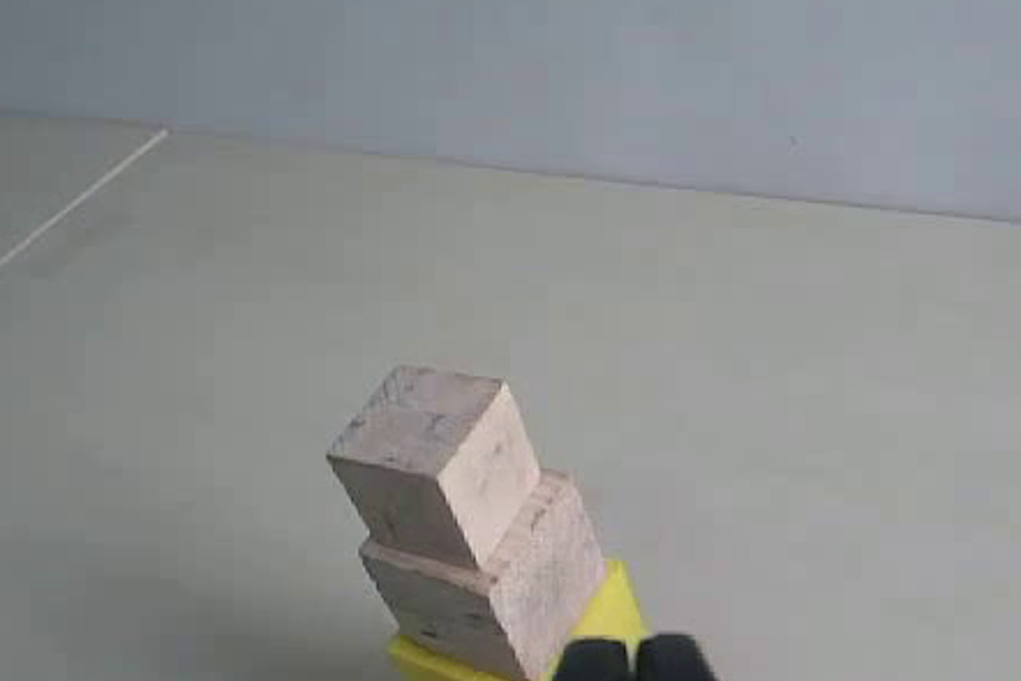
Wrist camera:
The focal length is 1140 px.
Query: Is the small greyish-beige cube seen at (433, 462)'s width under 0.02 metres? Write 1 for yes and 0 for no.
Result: 0
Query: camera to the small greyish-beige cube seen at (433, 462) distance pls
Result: The camera sees the small greyish-beige cube seen at (433, 462) at a depth of 0.310 metres.
